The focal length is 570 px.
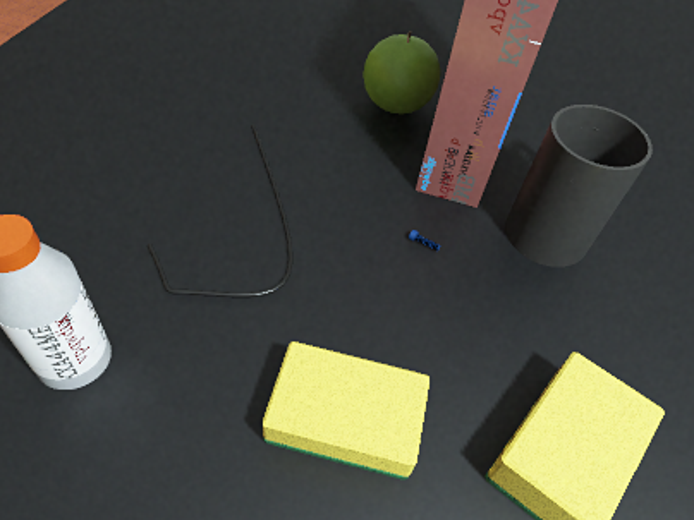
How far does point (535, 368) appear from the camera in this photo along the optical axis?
0.43 m

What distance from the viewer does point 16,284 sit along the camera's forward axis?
308mm

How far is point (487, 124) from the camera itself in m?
0.47

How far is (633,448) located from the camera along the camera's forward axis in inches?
14.03

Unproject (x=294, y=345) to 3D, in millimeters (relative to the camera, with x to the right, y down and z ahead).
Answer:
(-36, 59, 390)

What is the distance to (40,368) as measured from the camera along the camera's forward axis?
36.3 cm

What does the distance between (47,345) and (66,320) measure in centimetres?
2.2

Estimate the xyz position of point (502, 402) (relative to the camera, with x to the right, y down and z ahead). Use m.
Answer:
(0.113, 0.103, 0.411)

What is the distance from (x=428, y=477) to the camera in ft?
1.22

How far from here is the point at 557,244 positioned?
47.7cm

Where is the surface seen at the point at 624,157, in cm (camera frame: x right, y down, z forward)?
(22.3, -8.2, 46.3)

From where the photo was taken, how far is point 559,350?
444 mm

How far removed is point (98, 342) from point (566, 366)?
1.041ft

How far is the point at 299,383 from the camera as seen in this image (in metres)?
0.37

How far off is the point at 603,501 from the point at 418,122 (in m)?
0.40

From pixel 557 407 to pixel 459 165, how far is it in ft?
0.75

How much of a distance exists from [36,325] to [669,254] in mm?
510
